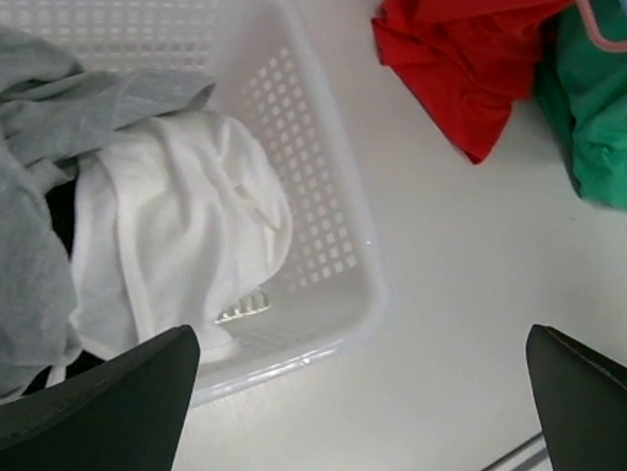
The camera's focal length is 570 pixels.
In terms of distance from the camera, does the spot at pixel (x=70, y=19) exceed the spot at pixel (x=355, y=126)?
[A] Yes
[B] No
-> B
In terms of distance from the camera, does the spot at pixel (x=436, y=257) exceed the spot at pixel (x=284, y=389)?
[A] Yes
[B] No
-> A
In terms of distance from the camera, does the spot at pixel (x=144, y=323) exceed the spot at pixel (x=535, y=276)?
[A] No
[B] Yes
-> A
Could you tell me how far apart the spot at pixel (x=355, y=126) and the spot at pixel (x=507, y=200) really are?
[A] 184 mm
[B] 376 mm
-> A
